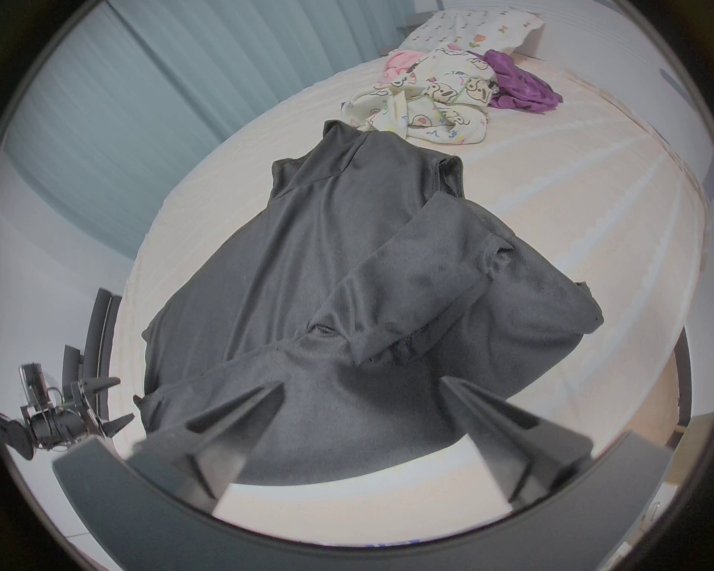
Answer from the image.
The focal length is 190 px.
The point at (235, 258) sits 22.6 cm from the camera.
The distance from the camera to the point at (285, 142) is 36.5 cm.
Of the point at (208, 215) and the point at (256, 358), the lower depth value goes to the point at (256, 358).
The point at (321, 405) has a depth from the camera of 12.4 cm.
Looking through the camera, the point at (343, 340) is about 14.2 cm away.
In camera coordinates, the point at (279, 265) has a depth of 19.9 cm.
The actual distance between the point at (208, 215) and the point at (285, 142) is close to 24.3 cm.
